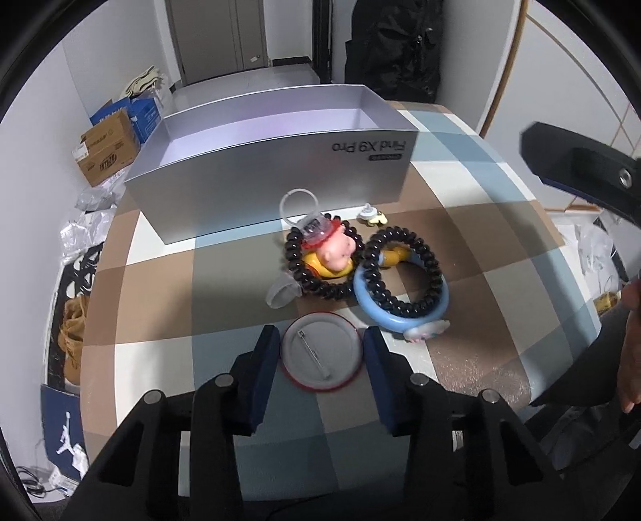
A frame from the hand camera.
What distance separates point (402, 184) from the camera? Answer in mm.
That's 160 mm.
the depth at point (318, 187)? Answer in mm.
It's roughly 148 mm from the lens.
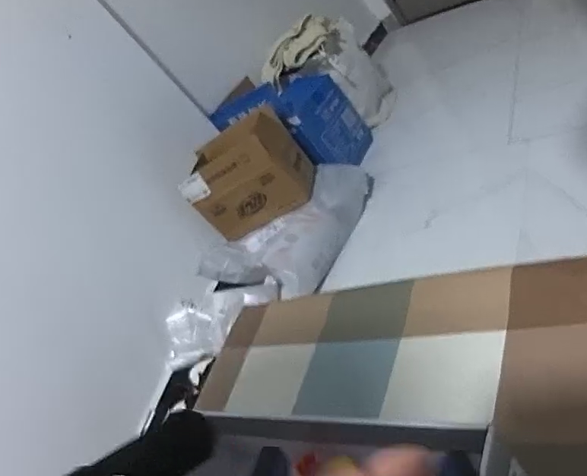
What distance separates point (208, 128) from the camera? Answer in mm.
That's 1343 mm.
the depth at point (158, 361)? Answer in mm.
It's roughly 1090 mm from the lens.
